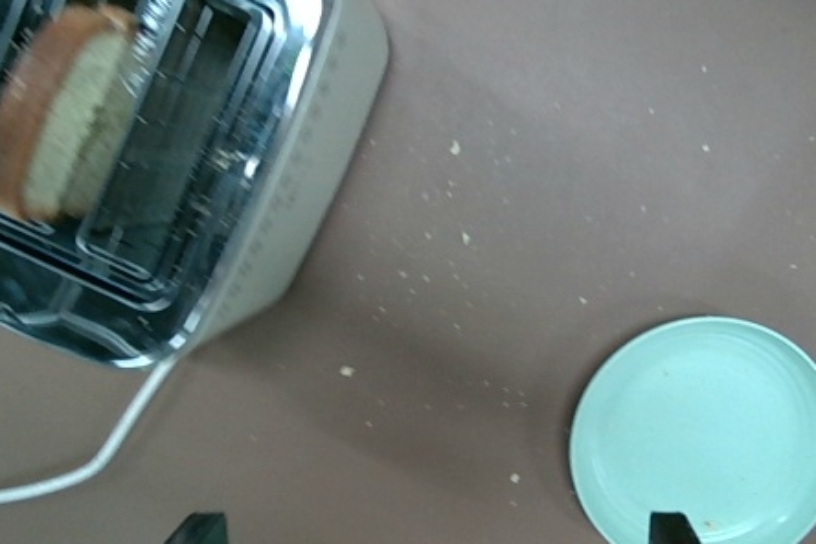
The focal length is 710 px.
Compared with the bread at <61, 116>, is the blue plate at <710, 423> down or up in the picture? Down.
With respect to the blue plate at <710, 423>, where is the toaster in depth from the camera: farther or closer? Closer.
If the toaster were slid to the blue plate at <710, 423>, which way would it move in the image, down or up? Down.
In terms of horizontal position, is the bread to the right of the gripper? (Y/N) N.
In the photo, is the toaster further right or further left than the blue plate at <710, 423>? Left.
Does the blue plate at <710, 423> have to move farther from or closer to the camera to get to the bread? Closer.
